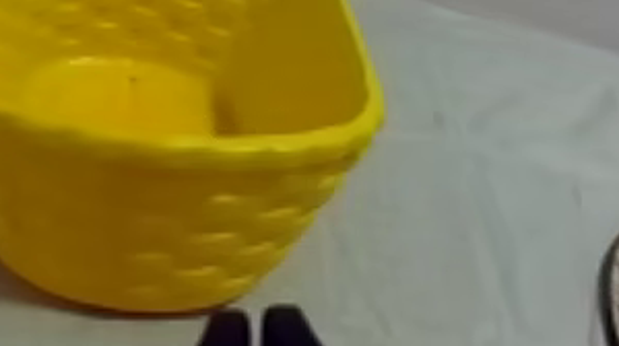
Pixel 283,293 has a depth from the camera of 39.5 centimeters.
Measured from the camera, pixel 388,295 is 41.3 centimeters away.
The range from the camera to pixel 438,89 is 60.0 centimeters.
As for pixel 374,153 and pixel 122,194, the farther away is pixel 374,153.
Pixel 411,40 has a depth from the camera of 65.3 centimeters.
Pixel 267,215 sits 32.0 centimeters from the camera.
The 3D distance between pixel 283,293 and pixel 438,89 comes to 26.4 centimeters.
